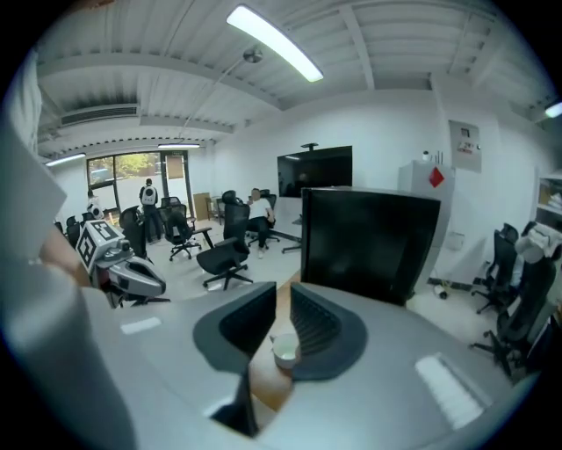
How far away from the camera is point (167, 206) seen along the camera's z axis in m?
1.716

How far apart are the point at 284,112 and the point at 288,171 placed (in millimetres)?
1417

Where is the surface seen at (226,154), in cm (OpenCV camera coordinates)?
(-177.0, -213.0, 375.6)

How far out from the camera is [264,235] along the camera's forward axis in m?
2.215

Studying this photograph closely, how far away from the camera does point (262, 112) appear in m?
2.592

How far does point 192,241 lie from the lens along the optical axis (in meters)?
2.395

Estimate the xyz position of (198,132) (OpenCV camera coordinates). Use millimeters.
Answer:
(-2631, -2765, 3229)

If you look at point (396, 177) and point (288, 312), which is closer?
point (288, 312)

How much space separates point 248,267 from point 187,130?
4.202 meters

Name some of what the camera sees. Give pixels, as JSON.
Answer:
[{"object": "container", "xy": [285, 352]}]

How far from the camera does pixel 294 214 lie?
101.98 inches

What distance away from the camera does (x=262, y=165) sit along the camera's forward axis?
2.858 metres

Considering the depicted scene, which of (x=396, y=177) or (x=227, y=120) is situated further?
(x=227, y=120)

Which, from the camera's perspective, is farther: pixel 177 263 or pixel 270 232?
pixel 270 232

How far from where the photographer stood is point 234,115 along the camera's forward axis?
2.627 meters

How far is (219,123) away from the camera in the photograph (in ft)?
9.653

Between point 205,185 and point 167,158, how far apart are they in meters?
1.760

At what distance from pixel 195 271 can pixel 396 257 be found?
2.334 meters
